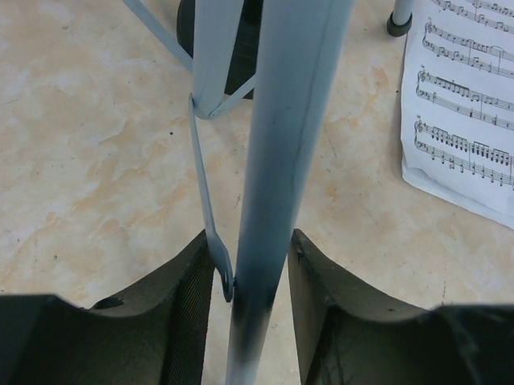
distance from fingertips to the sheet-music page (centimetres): 30.7
